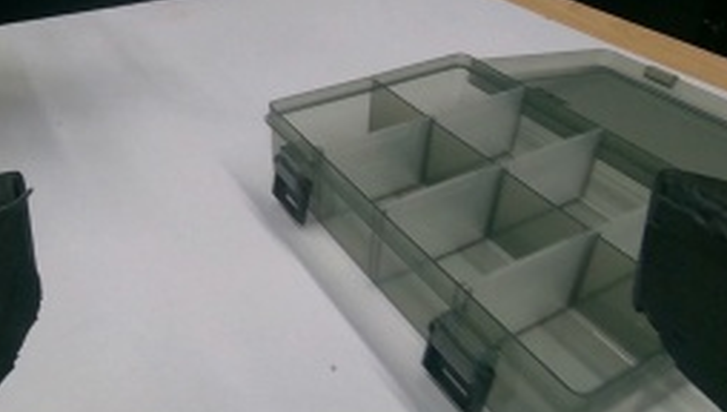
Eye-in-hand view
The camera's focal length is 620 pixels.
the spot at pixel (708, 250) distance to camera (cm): 8
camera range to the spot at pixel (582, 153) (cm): 31
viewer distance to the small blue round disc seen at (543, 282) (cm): Not visible.
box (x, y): (476, 195)
